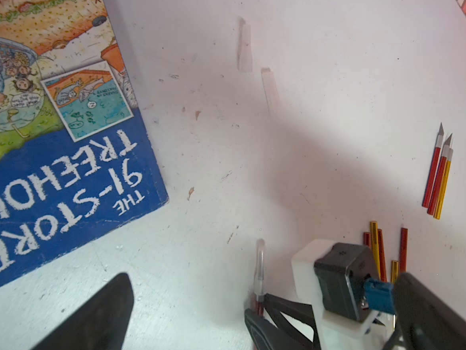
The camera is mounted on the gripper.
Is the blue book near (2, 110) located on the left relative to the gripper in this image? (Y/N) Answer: Y.
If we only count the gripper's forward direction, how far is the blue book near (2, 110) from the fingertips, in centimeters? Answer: ~7.3 centimeters.
